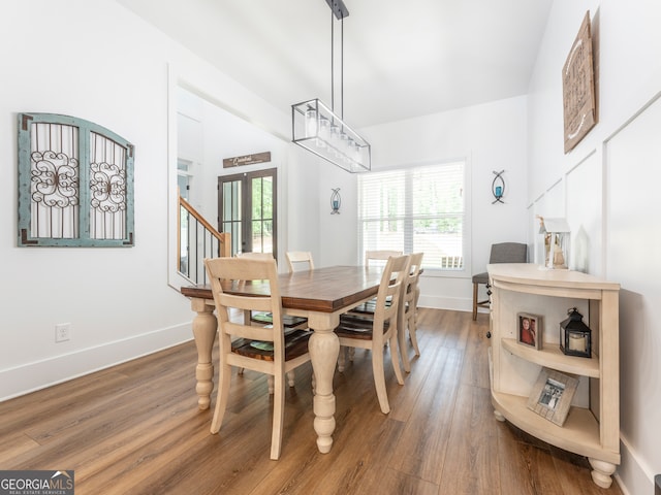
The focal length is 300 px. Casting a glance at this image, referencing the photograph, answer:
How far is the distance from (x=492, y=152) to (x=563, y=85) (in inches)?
83.6

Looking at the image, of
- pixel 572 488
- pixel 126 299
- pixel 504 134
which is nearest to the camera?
pixel 572 488

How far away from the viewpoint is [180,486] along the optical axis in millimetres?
1179

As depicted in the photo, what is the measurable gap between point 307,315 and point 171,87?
278 centimetres

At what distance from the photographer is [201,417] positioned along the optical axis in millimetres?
1663

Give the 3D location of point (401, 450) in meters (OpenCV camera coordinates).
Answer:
(0.33, 0.94, 1.40)

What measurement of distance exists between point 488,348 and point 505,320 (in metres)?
1.28

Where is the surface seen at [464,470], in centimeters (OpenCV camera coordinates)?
(56, 94, 126)

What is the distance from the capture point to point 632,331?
4.02ft

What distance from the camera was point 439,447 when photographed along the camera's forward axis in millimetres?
1417

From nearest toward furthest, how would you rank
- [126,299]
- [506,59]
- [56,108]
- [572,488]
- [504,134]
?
[572,488]
[56,108]
[126,299]
[506,59]
[504,134]

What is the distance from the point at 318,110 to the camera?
2328mm

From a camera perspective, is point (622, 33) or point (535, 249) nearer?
point (622, 33)

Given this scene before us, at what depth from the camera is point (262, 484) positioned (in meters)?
1.19

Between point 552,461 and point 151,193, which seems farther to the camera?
point 151,193

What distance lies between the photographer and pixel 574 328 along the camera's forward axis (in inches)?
55.0

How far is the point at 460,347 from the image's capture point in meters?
2.79

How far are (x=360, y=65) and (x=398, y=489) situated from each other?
142 inches

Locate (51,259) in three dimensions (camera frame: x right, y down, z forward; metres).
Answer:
(-1.95, 0.08, 2.10)

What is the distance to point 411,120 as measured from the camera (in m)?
4.64

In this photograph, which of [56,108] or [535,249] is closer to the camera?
[56,108]

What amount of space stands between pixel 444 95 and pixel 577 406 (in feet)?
12.2

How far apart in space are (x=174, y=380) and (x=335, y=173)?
3.98 meters
